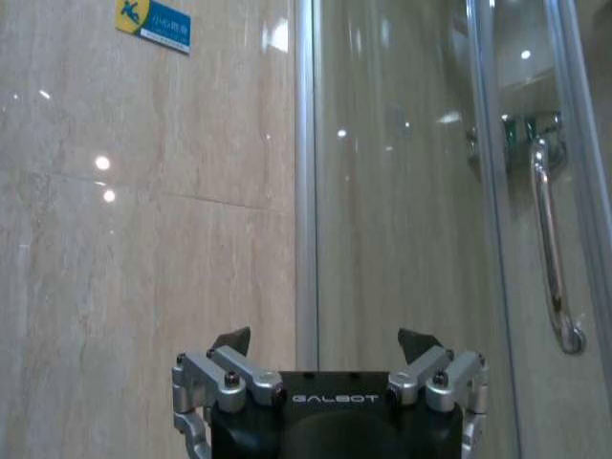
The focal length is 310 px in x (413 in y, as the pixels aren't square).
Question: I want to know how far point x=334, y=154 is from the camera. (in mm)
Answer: It's about 585 millimetres away.

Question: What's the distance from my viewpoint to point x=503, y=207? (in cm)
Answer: Somewhere near 32.1 centimetres.

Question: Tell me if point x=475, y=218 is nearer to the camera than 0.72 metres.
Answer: Yes

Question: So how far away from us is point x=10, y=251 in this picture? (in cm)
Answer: Depth: 40.2 centimetres.

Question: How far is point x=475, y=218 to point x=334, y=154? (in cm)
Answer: The distance is about 29.5 centimetres.

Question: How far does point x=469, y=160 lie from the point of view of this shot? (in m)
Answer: About 0.357 metres from the camera.

